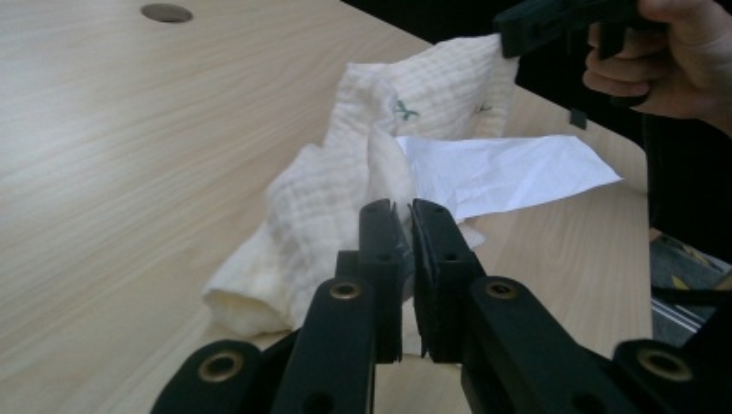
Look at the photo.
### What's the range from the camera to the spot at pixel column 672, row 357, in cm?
5.6

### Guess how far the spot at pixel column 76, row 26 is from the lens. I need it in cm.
33.5

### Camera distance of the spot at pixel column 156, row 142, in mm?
259

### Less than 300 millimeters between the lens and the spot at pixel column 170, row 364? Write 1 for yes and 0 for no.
1

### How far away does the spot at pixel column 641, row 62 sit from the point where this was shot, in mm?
265

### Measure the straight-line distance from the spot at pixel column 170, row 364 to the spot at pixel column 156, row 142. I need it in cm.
16.0

